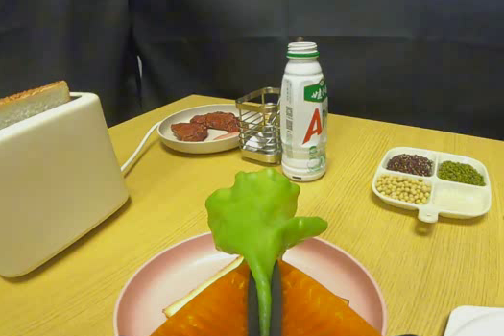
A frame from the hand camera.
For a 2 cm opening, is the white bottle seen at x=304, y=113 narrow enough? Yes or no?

No

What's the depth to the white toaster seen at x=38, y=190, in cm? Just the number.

24.3

